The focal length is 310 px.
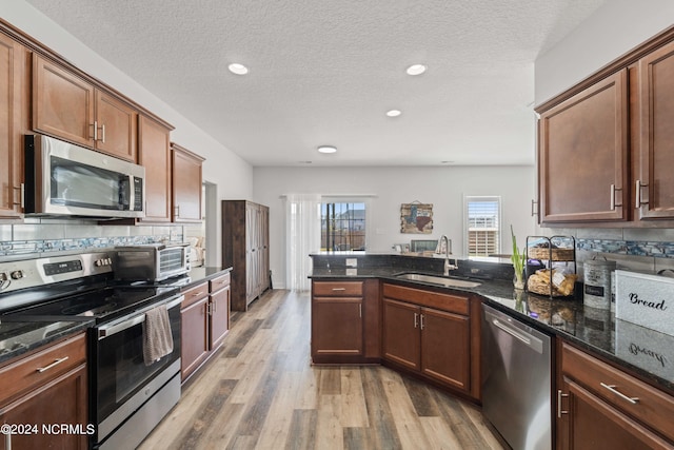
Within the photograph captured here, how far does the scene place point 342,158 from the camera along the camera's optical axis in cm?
570

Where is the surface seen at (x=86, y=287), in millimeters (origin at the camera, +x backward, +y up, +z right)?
(-2123, -429, -1727)

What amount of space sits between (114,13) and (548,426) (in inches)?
128

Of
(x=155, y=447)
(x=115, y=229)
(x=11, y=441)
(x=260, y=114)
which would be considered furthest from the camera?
(x=260, y=114)

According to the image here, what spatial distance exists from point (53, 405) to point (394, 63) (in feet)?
9.20

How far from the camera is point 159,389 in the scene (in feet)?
6.75

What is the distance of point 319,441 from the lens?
191 centimetres

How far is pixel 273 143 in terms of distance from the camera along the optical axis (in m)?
4.68

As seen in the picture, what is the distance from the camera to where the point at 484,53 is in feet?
7.36

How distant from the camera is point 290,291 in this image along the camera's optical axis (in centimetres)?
618

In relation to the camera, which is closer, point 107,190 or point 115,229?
point 107,190

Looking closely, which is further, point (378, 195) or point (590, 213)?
point (378, 195)

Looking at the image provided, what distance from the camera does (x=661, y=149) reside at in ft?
4.09

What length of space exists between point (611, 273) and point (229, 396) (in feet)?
8.78

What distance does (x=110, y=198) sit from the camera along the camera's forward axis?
204cm

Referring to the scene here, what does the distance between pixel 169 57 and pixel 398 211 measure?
5014 millimetres

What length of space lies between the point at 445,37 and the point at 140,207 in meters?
2.47

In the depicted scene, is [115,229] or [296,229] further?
[296,229]

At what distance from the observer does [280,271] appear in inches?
255

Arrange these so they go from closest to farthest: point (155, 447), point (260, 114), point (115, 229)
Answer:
point (155, 447) → point (115, 229) → point (260, 114)

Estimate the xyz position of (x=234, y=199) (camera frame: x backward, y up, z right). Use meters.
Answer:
(-5.11, 0.42, -1.71)

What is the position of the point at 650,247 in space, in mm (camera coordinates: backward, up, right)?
(-1604, -115, 1634)

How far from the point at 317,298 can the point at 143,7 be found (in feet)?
7.99
